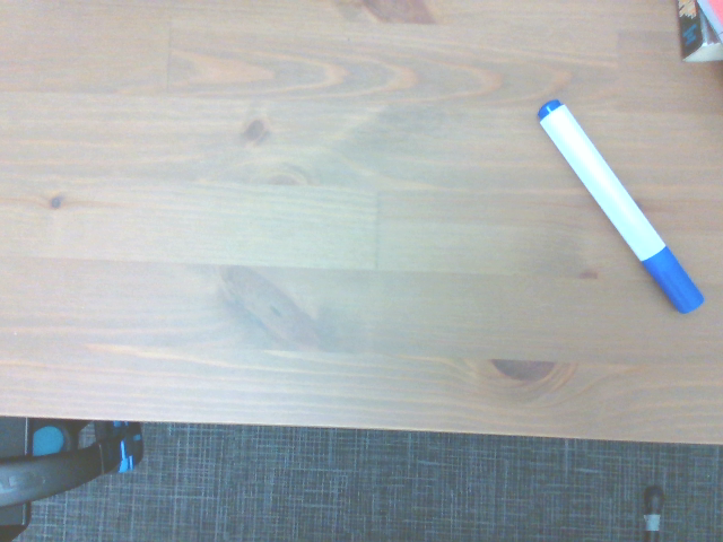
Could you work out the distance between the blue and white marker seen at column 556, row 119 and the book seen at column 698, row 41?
8.4 centimeters

